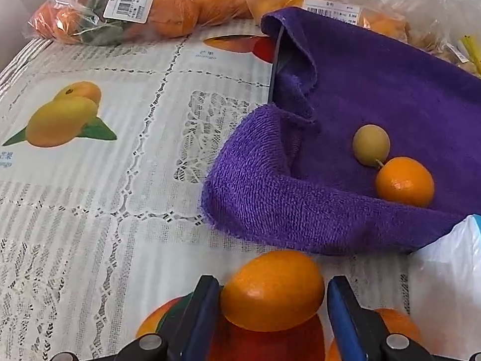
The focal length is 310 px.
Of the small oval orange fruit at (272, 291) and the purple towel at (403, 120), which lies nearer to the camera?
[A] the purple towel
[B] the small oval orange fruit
B
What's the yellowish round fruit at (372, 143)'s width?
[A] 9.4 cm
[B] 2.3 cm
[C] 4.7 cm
B
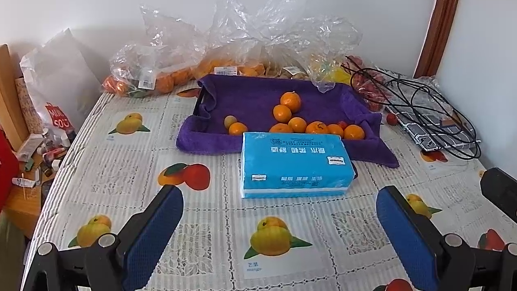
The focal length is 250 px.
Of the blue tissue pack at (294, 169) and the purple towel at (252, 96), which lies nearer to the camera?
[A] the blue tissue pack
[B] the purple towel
A
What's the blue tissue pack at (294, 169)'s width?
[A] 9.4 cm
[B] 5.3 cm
A
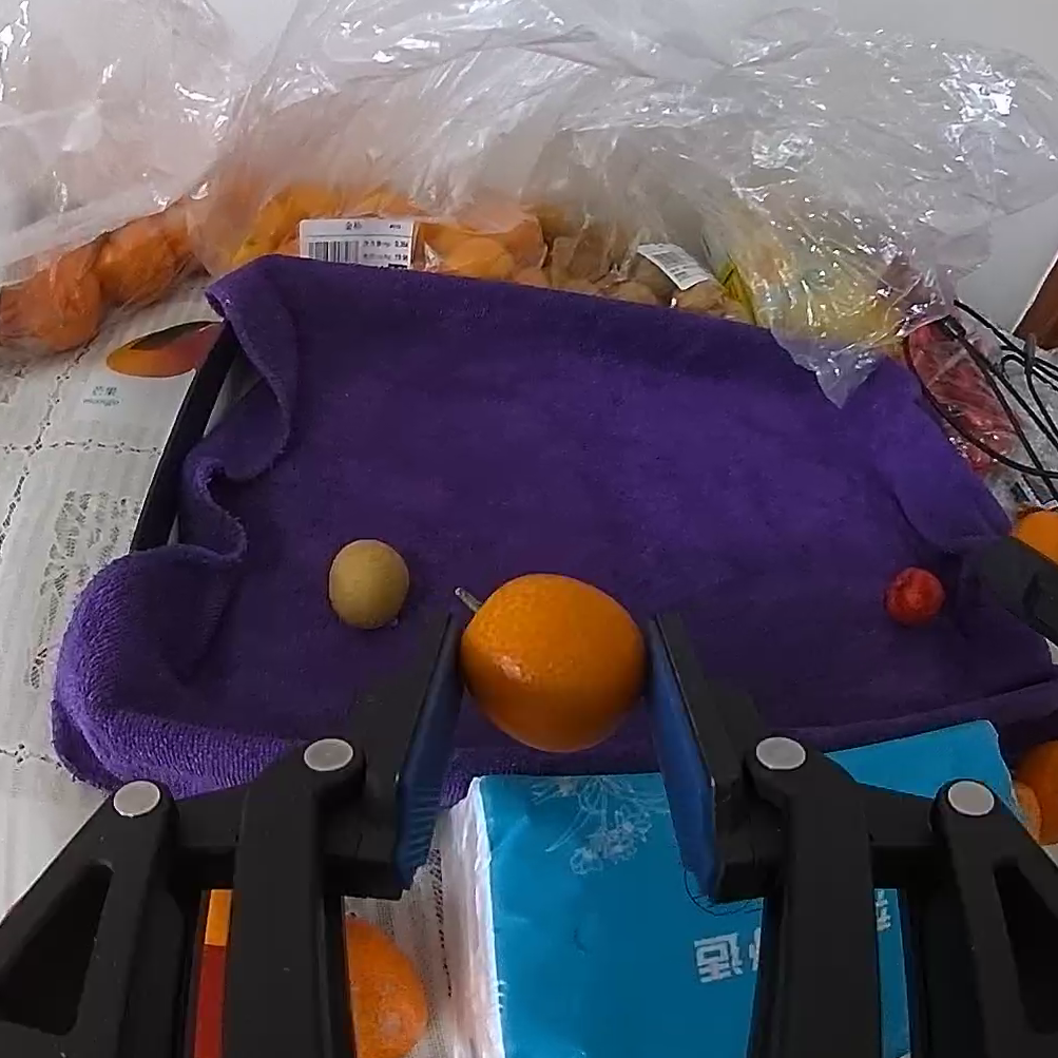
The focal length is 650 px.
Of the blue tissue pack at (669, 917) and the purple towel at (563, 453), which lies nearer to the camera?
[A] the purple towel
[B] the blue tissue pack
B
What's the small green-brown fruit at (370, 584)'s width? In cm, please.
2.4 cm.
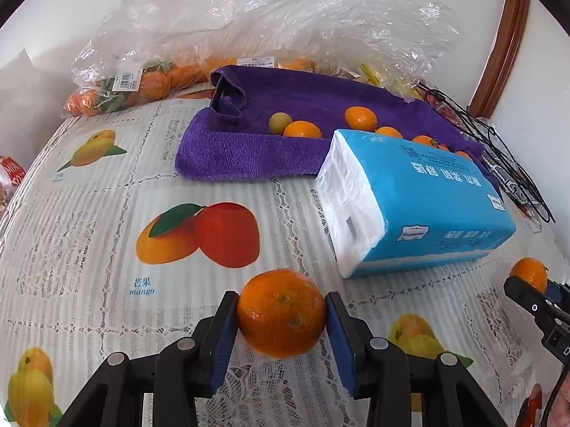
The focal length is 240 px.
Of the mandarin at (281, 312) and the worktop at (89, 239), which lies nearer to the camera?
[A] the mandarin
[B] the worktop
A
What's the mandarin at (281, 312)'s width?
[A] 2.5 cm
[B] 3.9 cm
B
